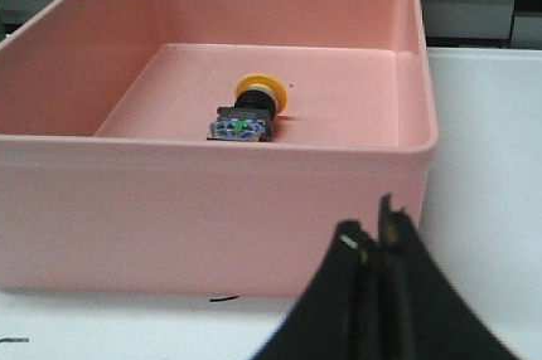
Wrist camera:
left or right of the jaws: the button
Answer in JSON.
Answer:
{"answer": "left"}
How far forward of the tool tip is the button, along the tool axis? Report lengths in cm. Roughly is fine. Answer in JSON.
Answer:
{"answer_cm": 29}
